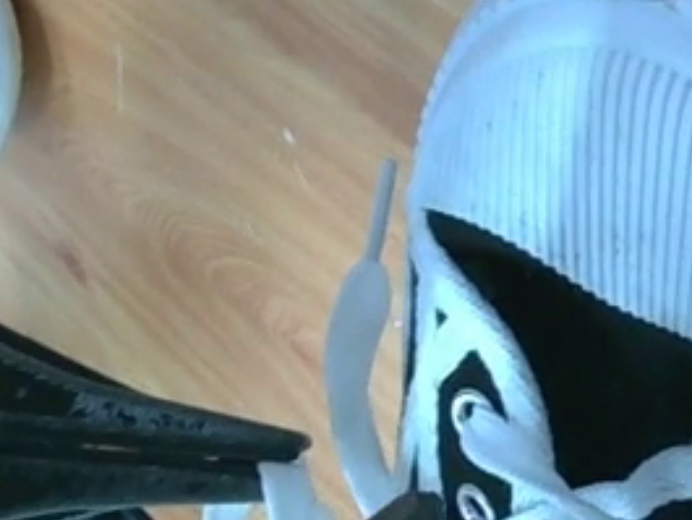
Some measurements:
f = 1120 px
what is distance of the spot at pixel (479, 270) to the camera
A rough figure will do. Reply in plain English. The spot at pixel (479, 270) has a depth from the camera of 161 millimeters.
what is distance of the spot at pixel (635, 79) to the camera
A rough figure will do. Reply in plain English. The spot at pixel (635, 79) has a depth from the camera of 121 millimeters.
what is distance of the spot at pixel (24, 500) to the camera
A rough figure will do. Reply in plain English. The spot at pixel (24, 500) has a depth from the camera of 162 millimeters.
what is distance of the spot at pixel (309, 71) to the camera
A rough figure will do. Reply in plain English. The spot at pixel (309, 71) has a depth from the camera of 247 millimeters.
